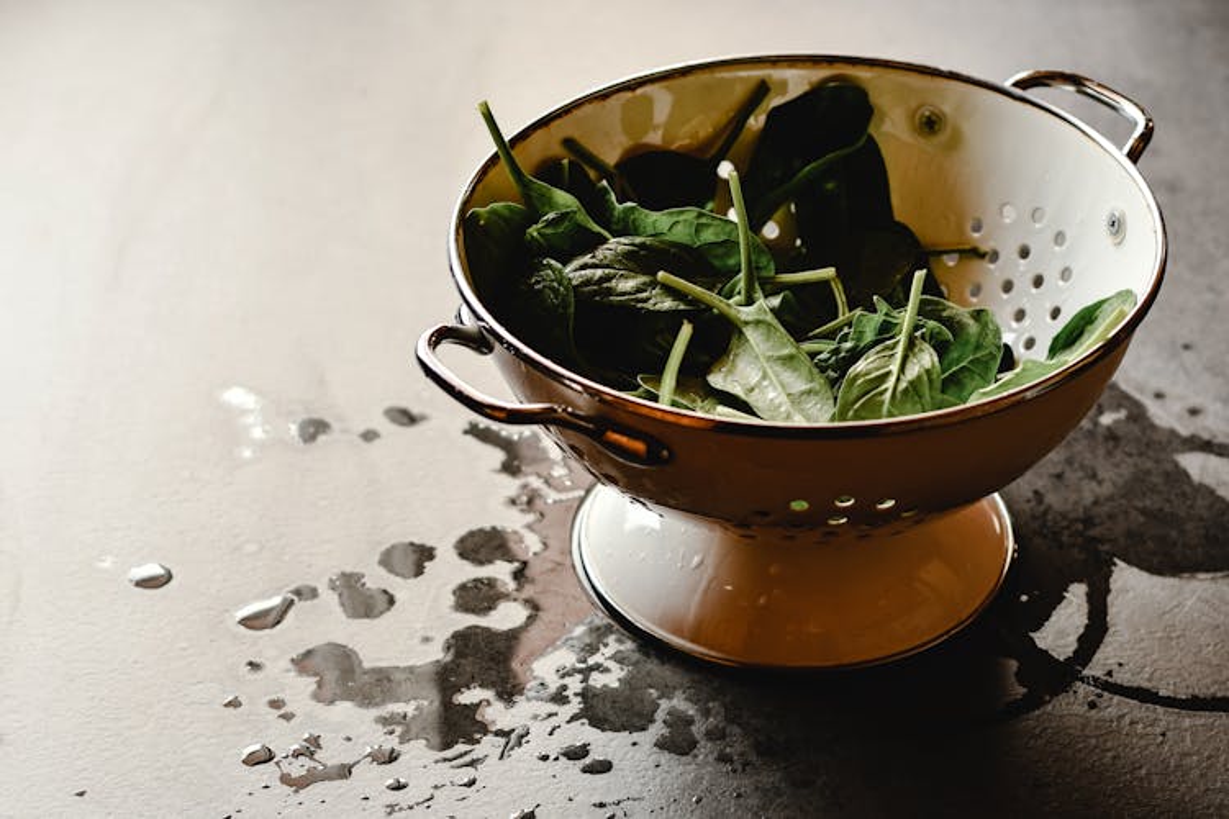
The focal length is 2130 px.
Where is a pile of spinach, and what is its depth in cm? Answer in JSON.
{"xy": [739, 287], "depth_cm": 72.3}
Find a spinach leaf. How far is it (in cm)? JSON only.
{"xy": [759, 351], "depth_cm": 69.4}
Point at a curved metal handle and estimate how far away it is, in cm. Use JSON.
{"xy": [526, 413], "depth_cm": 64.4}
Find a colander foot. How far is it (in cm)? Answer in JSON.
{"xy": [789, 583], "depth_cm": 72.1}
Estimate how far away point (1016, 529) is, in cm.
77.6
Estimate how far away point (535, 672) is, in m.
0.73
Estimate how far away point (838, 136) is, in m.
0.79
